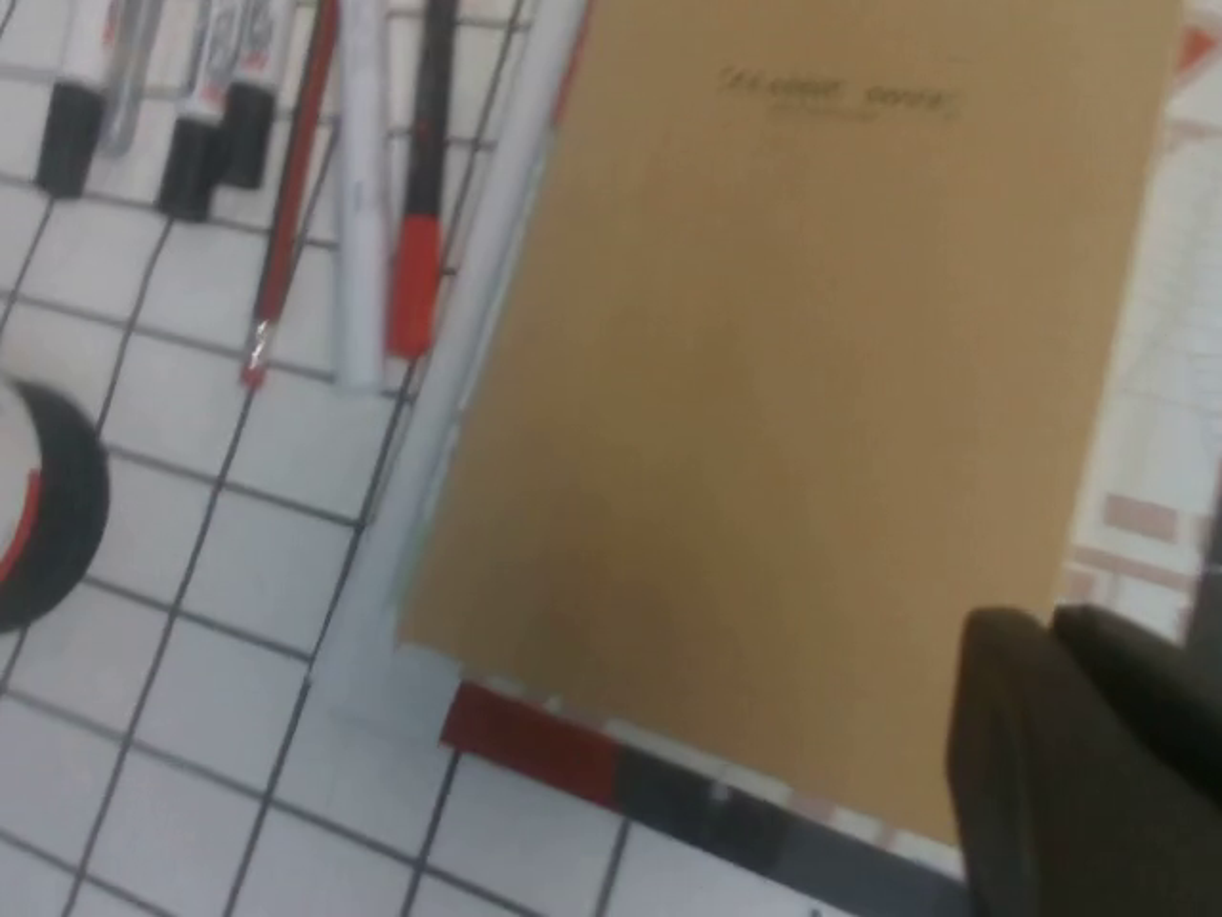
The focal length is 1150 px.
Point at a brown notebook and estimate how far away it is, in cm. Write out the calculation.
Location: (821, 383)
Edge pixels: (524, 253), (1091, 431)
Size in pixels = √((1091 − 524)² + (431 − 253)²) = 594 px
Actual size ≈ 14.6 cm
Distance from the camera = focal length × actual size / size in pixels = 1150 × 14.6 / 594 = 28.3 cm
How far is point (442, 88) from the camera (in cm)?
34.4
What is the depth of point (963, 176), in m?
0.268
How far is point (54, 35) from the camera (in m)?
0.403
